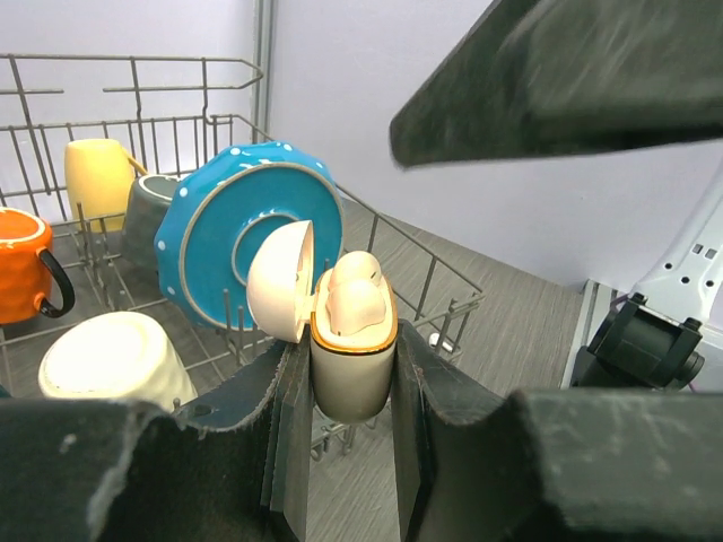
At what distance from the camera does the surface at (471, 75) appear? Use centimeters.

11.5 cm

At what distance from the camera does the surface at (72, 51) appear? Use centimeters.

60.0 cm

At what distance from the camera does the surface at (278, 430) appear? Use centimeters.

7.4 cm

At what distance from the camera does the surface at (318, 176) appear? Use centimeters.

41.0 cm

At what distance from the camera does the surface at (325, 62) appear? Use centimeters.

83.8 cm

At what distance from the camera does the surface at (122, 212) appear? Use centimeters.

53.7 cm

